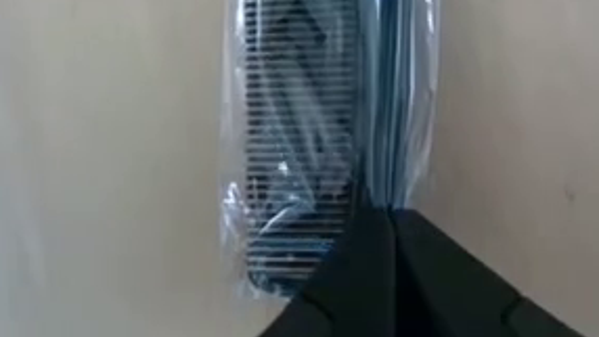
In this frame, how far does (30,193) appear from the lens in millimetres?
140

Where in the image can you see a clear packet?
[317,45]

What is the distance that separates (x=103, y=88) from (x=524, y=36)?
81 millimetres

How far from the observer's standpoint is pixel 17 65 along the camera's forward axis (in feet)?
0.451

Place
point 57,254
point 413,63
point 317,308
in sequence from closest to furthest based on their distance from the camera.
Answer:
point 317,308, point 413,63, point 57,254

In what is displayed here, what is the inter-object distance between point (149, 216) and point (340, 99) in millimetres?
46

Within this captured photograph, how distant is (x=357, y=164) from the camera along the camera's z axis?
117 millimetres

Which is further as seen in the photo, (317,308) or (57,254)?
(57,254)

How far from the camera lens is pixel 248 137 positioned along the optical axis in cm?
12.2

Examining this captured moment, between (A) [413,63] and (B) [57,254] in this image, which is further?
(B) [57,254]

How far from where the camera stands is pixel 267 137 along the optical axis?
0.394ft

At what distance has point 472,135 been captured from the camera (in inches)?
4.92

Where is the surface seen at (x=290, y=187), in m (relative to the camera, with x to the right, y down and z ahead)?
(-0.002, 0.003, 0.120)

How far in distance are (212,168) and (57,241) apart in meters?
0.035

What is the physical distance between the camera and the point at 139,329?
0.139 m

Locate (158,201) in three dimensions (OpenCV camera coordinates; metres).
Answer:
(-0.028, 0.006, 0.136)

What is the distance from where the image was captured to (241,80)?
12.5 cm

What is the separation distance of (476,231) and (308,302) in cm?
6.2
